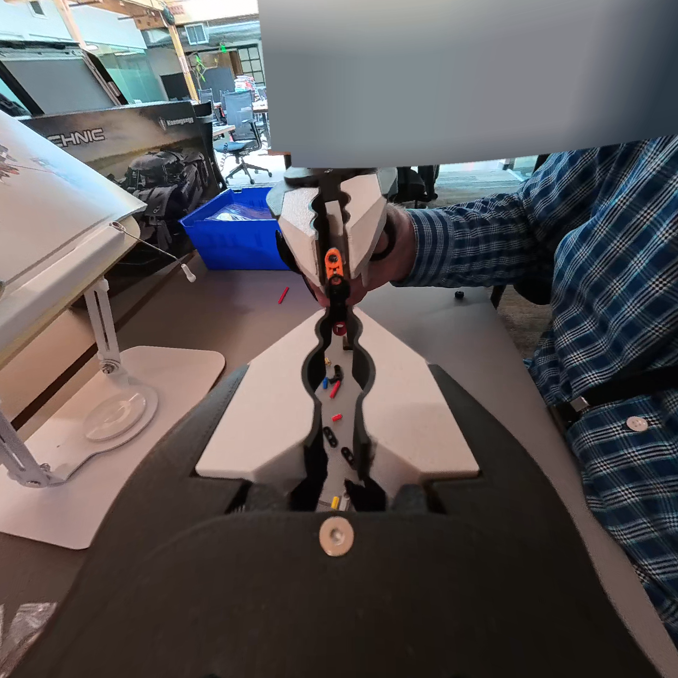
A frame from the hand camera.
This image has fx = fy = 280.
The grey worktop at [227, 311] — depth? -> roughly 18.4 inches
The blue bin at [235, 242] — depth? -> roughly 20.6 inches
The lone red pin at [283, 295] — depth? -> roughly 19.1 inches
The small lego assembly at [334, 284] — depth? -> roughly 5.2 inches
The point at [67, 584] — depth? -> roughly 8.4 inches
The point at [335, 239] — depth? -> roughly 6.3 inches
